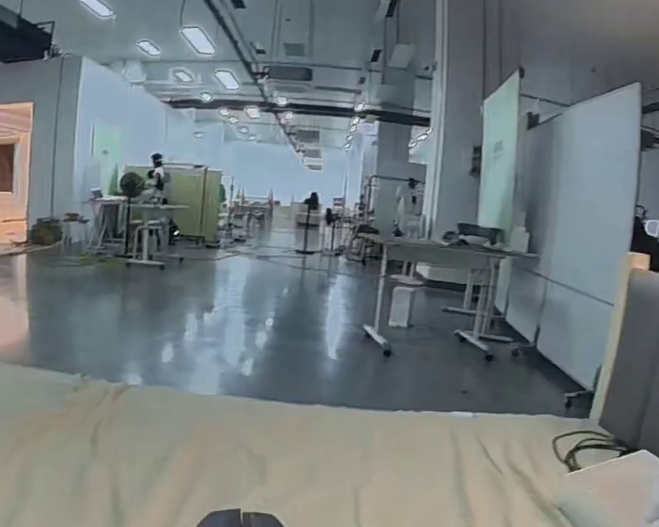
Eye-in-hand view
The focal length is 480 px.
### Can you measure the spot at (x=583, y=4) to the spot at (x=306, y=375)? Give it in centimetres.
664.8 cm

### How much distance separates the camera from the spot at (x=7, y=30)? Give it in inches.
208.2 in

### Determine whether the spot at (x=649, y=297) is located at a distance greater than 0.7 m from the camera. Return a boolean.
true

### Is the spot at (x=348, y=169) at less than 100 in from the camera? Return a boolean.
false

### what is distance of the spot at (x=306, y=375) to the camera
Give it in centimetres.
257.4 cm

